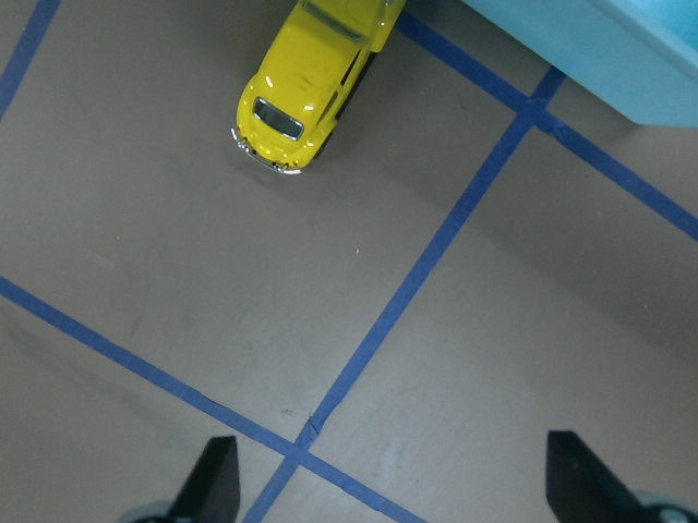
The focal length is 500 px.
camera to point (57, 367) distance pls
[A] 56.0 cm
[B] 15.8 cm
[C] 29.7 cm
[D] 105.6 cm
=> C
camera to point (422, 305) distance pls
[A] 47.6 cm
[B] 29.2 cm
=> B
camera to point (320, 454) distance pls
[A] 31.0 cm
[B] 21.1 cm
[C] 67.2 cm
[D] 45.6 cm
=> A
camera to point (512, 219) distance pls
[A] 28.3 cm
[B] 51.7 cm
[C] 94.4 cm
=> A
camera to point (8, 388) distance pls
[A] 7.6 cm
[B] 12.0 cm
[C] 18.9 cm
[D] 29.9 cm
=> D
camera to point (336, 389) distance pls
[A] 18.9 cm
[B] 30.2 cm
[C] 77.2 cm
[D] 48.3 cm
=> B
